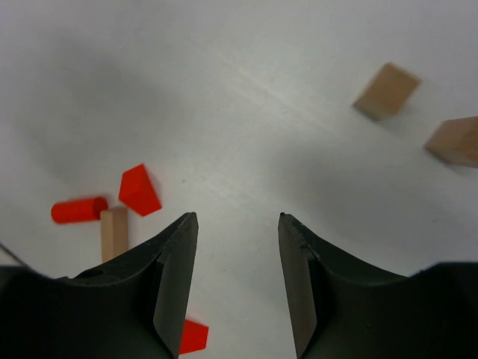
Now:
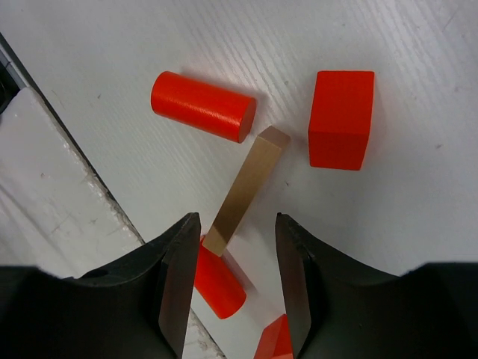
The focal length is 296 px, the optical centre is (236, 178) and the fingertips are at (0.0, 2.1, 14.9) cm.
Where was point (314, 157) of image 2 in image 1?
[138, 210]
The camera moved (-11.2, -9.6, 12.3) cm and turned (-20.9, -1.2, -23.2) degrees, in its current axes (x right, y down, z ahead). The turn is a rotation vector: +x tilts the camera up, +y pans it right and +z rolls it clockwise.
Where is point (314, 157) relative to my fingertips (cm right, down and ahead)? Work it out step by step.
Same point in image 1: (138, 210)
Lens distortion: small
With the camera's turn undone = (138, 210) rotated by (20.9, 1.2, 23.2) degrees = (157, 61)
Parallax in x = 157 - 314 = -157 px
Pixels from centre = 157 - 236 = -79 px
Depth = (focal length × move right - pixels from centre × move ahead) / parallax = (296 × (-11.2) - (-79) × 12.3) / (-157) = (-3315.2 - (-971.7)) / (-157) = -2343.5 / (-157) = 14.9 cm
Right of the camera = (x - centre x) × depth / focal length = (314 - 236) × 14.9 / 296 = 3.9 cm
Down from the camera = (y - centre y) × depth / focal length = (157 - 178) × 14.9 / 296 = -1.1 cm
Offset = (right, down, depth) - fingertips = (3.9, -1.1, 14.9) - (0.0, 2.1, 14.9) = (3.9, -3.2, 0.0) cm
Between the fingers? no
